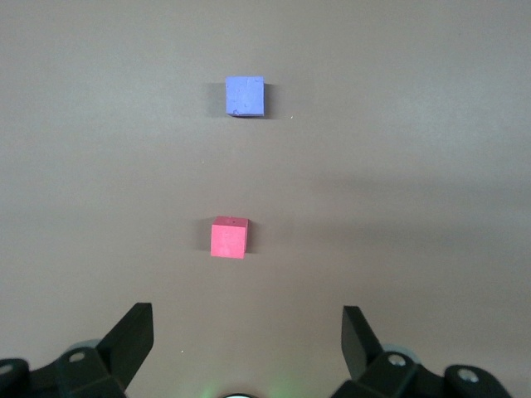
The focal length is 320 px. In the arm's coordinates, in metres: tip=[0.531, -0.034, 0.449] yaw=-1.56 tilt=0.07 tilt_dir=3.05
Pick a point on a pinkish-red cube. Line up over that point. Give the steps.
Pinkish-red cube: pixel (229, 230)
Where the gripper would land: (264, 197)
Error right in the image ≈ -0.063 m
Error up in the image ≈ -0.050 m
Image right, in the arm's axes = (cos(yaw), sin(yaw)) = (cos(-1.56), sin(-1.56)) = (0.011, -1.000)
Image up, in the arm's axes = (-sin(yaw), cos(yaw)) = (1.000, 0.011)
Move = error right × image right + error up × image up = -0.063 × (0.011, -1.000) + (-0.050) × (1.000, 0.011) = (-0.051, 0.062) m
New position = tip + move = (0.531, -0.034) + (-0.051, 0.062) = (0.480, 0.028) m
Length of the move = √((-0.051)² + 0.062²) = 0.080 m
Already lined up (within 0.02 m)? 0.080 ≥ 0.02, so no
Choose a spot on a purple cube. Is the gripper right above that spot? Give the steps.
Purple cube: pixel (244, 89)
Where the gripper would land: (264, 197)
Error right in the image ≈ -0.028 m
Error up in the image ≈ 0.187 m
Image right, in the arm's axes = (cos(yaw), sin(yaw)) = (cos(-1.56), sin(-1.56)) = (0.011, -1.000)
Image up, in the arm's axes = (-sin(yaw), cos(yaw)) = (1.000, 0.011)
Move = error right × image right + error up × image up = -0.028 × (0.011, -1.000) + 0.187 × (1.000, 0.011) = (0.187, 0.030) m
New position = tip + move = (0.531, -0.034) + (0.187, 0.030) = (0.718, -0.004) m
Length of the move = √(0.187² + 0.030²) = 0.189 m
Lined up (within 0.02 m)? 0.189 ≥ 0.02, so no
